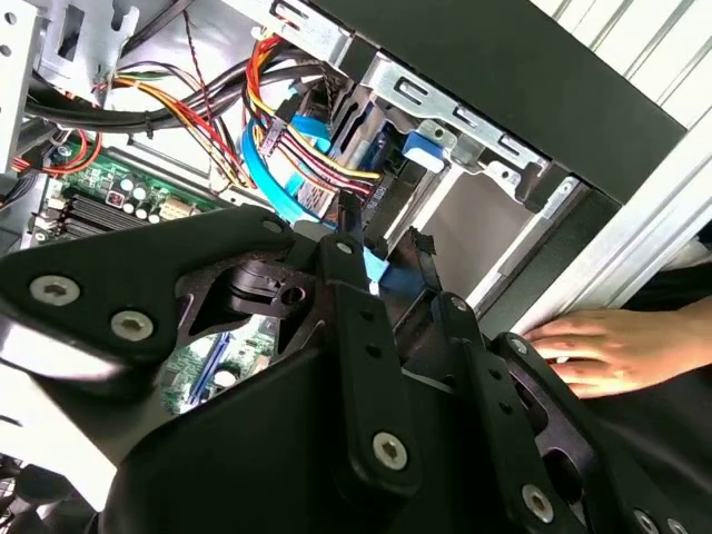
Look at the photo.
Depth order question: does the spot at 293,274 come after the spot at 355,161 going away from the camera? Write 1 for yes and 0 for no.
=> 0
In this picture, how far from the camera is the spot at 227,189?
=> 0.331 m
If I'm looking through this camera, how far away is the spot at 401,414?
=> 0.072 m
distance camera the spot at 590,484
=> 0.090 m
